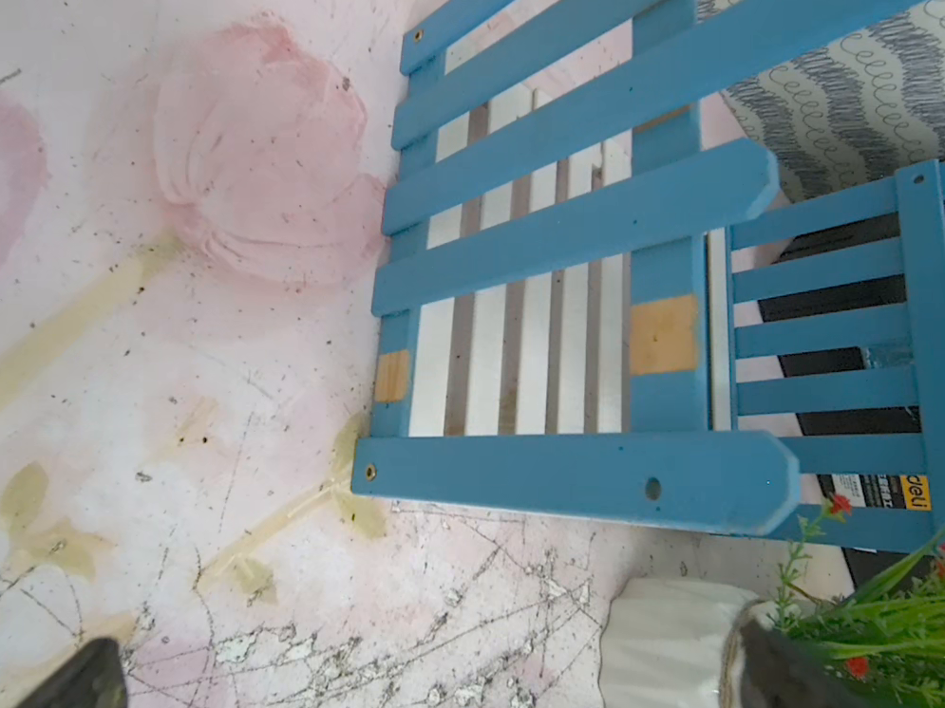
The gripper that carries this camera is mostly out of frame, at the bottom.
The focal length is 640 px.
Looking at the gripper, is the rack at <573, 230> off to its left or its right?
right
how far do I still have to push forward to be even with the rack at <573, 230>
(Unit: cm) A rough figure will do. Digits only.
13
